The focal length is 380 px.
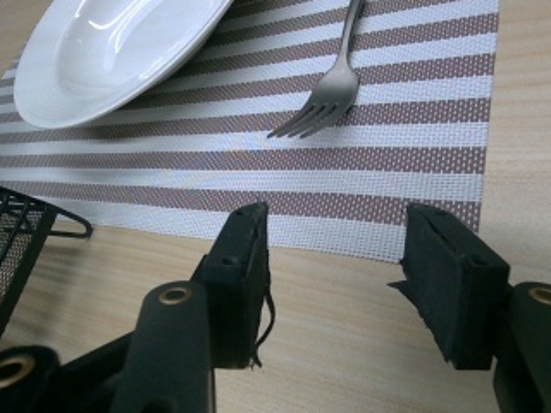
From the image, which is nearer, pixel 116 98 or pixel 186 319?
pixel 186 319

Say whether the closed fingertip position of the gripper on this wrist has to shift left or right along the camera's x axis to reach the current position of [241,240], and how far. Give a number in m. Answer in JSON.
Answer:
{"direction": "left", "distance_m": 0.025}

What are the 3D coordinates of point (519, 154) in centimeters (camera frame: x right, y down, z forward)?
(8.8, -1.9, 12.8)

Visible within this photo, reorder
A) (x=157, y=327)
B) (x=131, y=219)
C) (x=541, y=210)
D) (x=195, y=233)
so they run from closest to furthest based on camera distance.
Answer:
(x=157, y=327) → (x=541, y=210) → (x=195, y=233) → (x=131, y=219)

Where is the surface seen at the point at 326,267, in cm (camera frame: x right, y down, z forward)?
(2.0, 2.4, 14.7)

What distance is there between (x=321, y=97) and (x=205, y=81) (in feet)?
0.289

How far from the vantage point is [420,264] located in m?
0.089

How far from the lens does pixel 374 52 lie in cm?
17.9

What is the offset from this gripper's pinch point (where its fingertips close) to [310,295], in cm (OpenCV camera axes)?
(-0.4, 2.8, 3.4)

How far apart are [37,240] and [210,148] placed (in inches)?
3.83

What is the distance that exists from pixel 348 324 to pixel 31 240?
160 millimetres

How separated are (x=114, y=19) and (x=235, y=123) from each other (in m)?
0.181

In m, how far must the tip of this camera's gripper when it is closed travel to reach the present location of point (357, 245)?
0.037

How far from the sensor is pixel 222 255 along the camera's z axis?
7.7 cm

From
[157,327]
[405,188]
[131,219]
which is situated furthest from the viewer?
[131,219]

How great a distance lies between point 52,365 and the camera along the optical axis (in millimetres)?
58

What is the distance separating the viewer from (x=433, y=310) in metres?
0.083

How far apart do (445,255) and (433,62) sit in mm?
118

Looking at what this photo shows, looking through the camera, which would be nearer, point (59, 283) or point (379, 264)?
point (379, 264)

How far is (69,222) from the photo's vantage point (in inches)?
9.42

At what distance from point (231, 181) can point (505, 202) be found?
12.1 cm

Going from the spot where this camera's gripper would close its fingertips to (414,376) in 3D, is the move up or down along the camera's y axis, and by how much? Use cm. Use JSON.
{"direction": "down", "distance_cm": 4.8}

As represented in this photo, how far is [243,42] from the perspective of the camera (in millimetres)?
233

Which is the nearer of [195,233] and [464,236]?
[464,236]

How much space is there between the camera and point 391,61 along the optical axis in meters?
0.172

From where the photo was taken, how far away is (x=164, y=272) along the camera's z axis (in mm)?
186

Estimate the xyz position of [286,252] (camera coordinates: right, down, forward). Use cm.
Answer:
(0.5, 1.9, 15.8)
